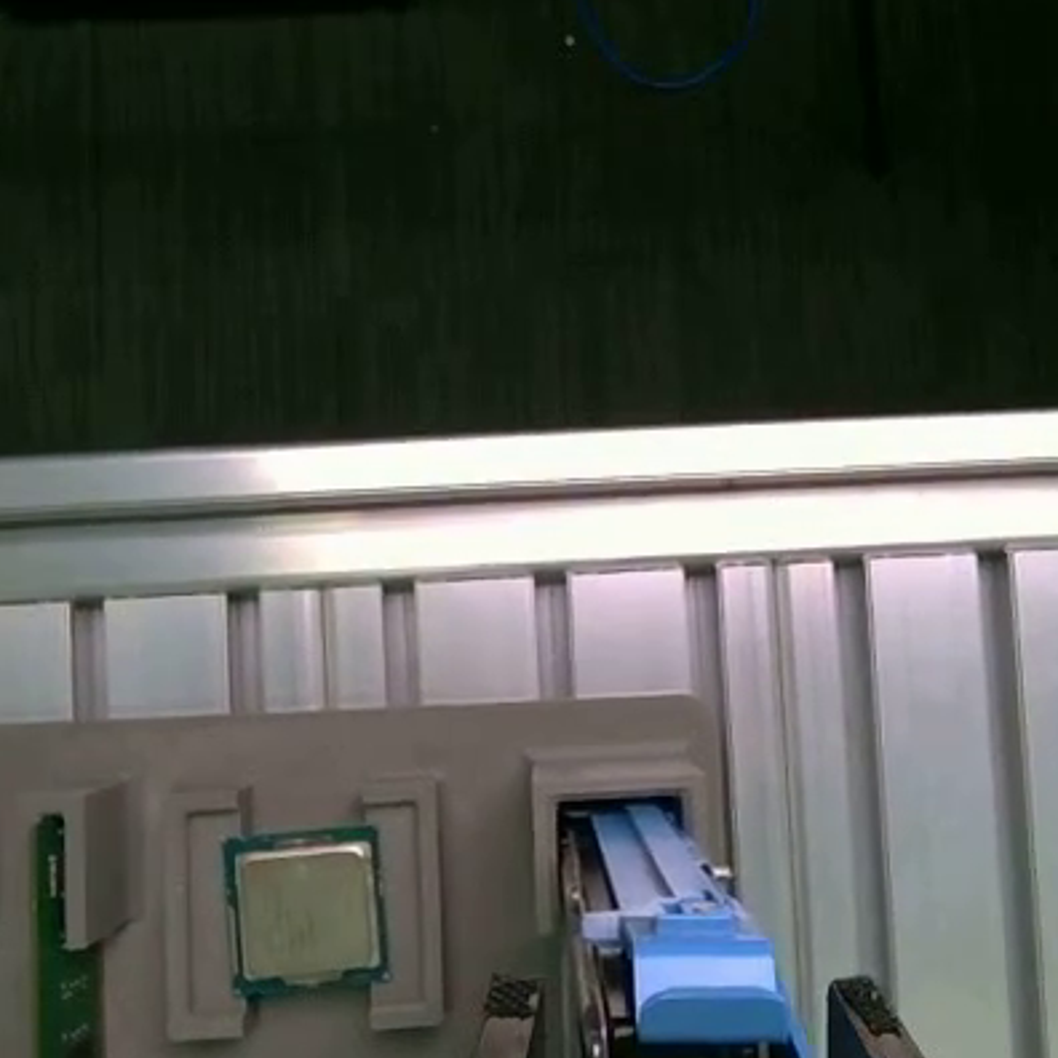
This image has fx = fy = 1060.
the small square chip located at (x=303, y=888) distance from lens	0.247m
the small square chip located at (x=303, y=888) grasp width	0.035m
